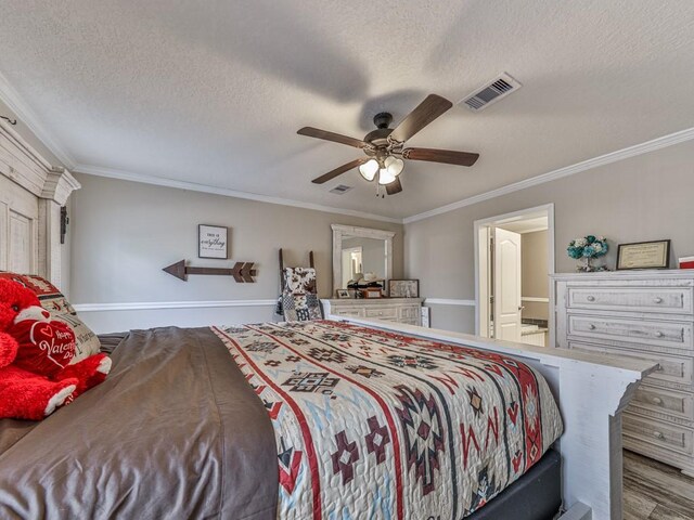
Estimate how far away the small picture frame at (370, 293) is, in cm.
467.2
